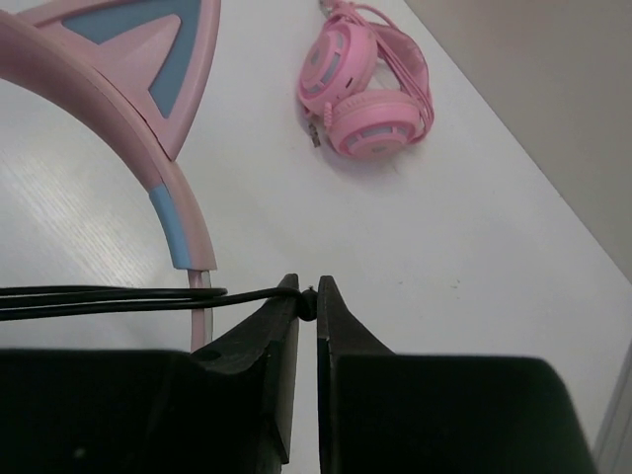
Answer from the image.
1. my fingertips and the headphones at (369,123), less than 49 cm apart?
yep
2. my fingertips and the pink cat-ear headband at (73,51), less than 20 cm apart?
yep
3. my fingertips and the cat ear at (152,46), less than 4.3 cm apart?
nope
